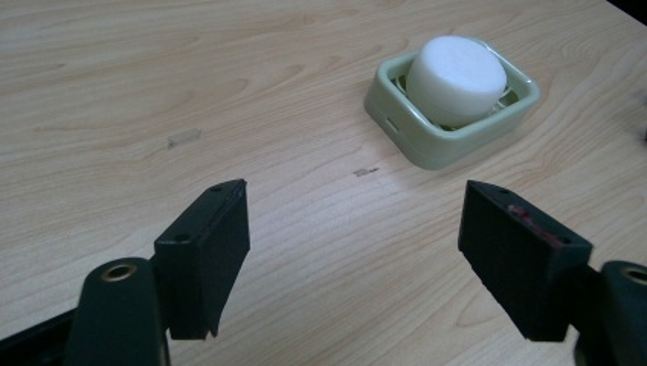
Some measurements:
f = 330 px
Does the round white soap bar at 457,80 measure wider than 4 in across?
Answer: No
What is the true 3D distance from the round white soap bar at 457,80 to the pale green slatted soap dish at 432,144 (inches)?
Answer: ~2 in
